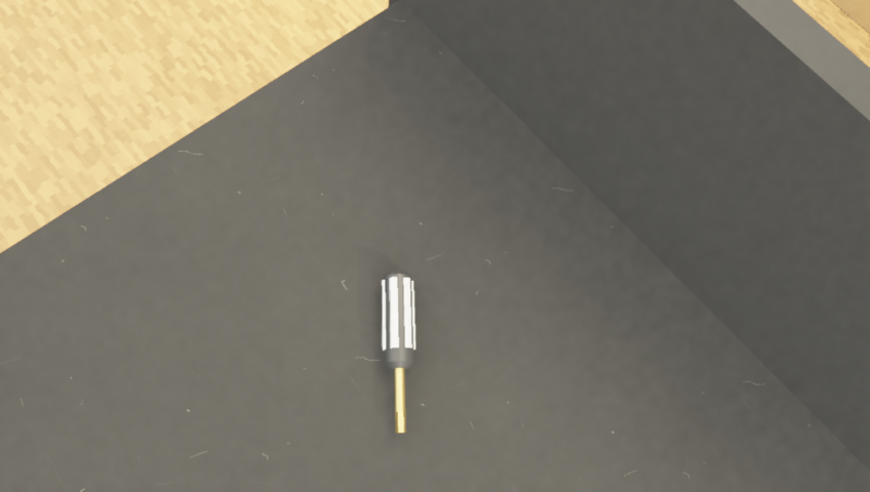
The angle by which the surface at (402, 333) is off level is 7°.
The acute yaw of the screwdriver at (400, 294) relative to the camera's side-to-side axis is 88°.
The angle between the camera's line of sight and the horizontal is 70°.
